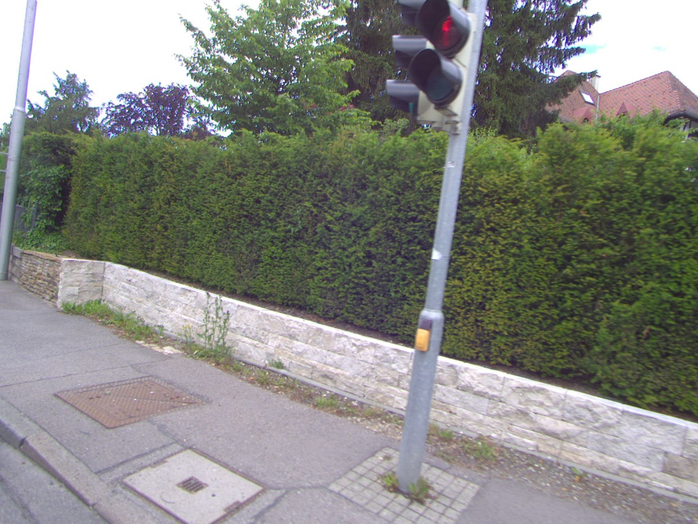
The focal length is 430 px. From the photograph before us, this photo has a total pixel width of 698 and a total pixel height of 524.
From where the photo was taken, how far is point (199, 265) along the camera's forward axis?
6.71 metres

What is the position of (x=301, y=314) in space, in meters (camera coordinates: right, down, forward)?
(-0.61, 0.65, 5.56)

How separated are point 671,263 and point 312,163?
13.3 feet

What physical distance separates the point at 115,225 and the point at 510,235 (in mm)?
7279

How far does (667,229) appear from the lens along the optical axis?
3.59 meters

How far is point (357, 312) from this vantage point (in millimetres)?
5109

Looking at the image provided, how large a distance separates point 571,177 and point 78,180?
31.6ft

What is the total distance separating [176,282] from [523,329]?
538 centimetres

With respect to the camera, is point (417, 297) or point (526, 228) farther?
point (417, 297)

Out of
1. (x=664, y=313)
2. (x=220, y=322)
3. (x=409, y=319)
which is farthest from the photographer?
(x=220, y=322)

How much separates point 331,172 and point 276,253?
4.17ft

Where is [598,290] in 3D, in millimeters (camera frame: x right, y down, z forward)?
(2239, 248, 3842)

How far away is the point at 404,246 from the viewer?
15.7ft

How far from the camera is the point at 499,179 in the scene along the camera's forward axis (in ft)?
14.4

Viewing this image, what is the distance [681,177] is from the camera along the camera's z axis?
3588 millimetres

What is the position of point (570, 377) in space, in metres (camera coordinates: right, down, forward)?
(2.07, 1.04, 3.99)

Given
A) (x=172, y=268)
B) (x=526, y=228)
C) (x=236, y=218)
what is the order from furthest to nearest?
(x=172, y=268), (x=236, y=218), (x=526, y=228)

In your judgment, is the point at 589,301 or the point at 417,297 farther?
the point at 417,297

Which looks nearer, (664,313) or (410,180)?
(664,313)

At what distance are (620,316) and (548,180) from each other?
4.48 ft

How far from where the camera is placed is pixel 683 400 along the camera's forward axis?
336cm

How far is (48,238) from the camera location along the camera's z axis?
9477 millimetres

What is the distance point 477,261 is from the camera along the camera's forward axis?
4358 millimetres
